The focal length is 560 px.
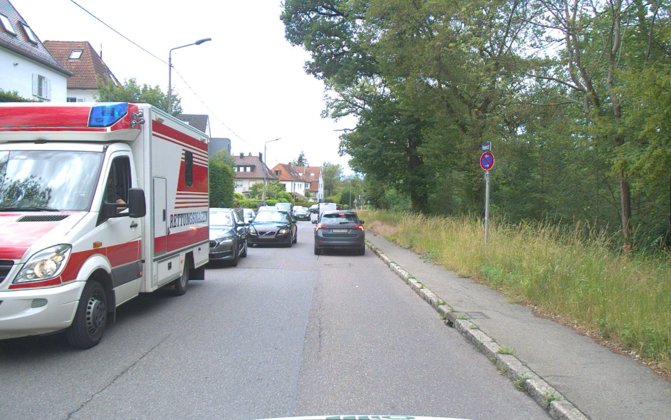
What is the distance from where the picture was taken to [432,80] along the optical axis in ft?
81.0

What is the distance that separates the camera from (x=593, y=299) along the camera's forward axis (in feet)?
23.4

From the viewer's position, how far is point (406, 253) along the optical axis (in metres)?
18.9

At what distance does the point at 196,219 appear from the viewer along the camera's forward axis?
1023 centimetres

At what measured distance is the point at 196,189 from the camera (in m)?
10.3

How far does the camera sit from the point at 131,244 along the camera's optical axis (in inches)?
280

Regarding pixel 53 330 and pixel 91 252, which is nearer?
pixel 53 330

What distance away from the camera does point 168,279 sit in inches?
331

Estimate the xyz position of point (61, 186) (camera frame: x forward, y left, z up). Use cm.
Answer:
(753, 374, 26)

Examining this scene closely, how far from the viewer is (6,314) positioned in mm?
5157

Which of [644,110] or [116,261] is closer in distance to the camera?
[116,261]

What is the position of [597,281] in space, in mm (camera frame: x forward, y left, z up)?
(7254, -3291, -912)

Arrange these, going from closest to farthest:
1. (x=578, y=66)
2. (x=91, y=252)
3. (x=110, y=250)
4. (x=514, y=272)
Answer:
(x=91, y=252), (x=110, y=250), (x=514, y=272), (x=578, y=66)

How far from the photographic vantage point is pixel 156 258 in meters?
7.71

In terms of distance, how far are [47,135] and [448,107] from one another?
2139 cm

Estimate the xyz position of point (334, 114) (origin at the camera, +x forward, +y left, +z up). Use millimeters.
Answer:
(69204, 807, 10709)

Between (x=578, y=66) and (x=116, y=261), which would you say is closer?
(x=116, y=261)

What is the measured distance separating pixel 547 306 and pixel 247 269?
26.5 feet

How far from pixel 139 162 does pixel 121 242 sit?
1.32m

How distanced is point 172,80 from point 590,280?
20670 mm

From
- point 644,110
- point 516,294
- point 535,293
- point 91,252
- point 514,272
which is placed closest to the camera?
point 91,252

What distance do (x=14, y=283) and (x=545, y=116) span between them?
19469 millimetres

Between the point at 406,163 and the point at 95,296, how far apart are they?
3143 cm
